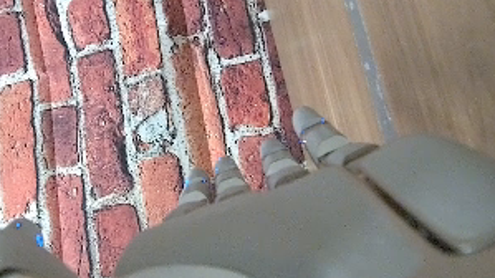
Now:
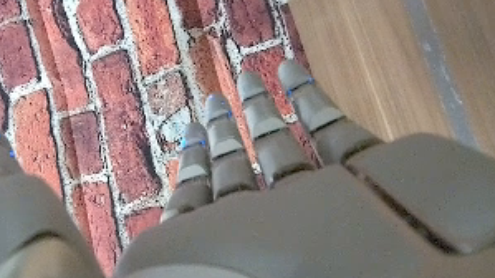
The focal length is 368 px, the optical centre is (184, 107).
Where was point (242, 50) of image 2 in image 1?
[222, 61]
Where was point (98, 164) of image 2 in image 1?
[74, 157]
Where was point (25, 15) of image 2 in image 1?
[18, 7]
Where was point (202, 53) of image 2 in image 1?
[184, 60]
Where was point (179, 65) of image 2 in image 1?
[161, 69]
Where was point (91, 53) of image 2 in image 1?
[78, 50]
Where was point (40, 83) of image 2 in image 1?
[26, 74]
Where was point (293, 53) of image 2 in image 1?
[271, 69]
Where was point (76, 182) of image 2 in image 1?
[51, 173]
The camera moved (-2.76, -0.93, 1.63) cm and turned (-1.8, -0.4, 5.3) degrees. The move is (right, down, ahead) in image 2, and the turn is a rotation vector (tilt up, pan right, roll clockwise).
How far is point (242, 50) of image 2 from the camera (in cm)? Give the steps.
Same point in image 1: (222, 61)
Lens distortion: small
Without the rotation = (222, 61) rotated by (1.8, 0.4, -5.3) degrees = (220, 46)
Shift in x = 220 - 242 = -22 px
Pixels from centre = 220 - 184 = 36 px
Depth = (focal length * move right - pixels from centre * move ahead) / shift = (368 * (-2.76) - 36 * 1.63) / (-22) = (-1015.68 - 58.68) / (-22) = -1074.36 / (-22) = 48.8 cm
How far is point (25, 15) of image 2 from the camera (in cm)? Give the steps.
Same point in image 1: (18, 7)
Lens distortion: small, but non-square pixels can throw off triangulation
Estimated depth ~ 53.4 cm
